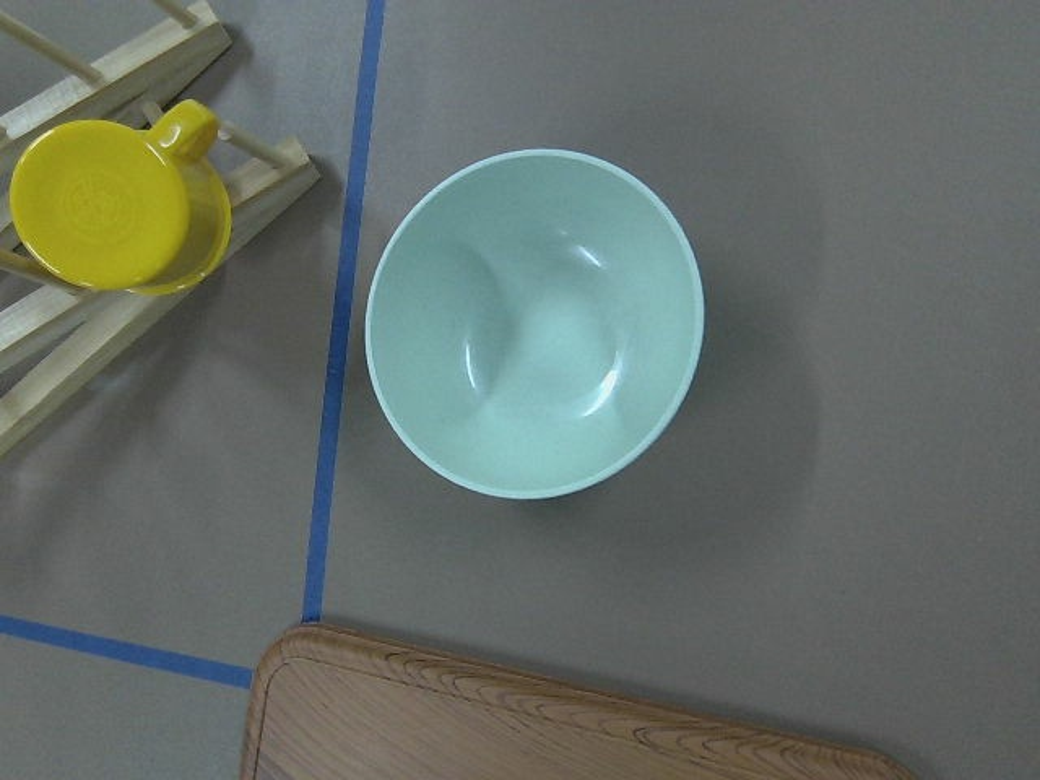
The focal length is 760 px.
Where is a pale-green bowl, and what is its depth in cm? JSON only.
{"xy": [537, 316], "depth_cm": 34.3}
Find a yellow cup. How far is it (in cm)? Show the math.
Position in the image: (121, 207)
Edges: (13, 221), (225, 189)
Apparent size = sqrt((225 - 13)^2 + (221 - 189)^2) = 214 px
Physical size ≈ 9.3 cm
Distance = focal length * physical size / apparent size = 760 * 9.3 / 214 = 33.0 cm
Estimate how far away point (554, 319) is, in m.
0.340
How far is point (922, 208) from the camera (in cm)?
30.3
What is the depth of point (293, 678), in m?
0.356
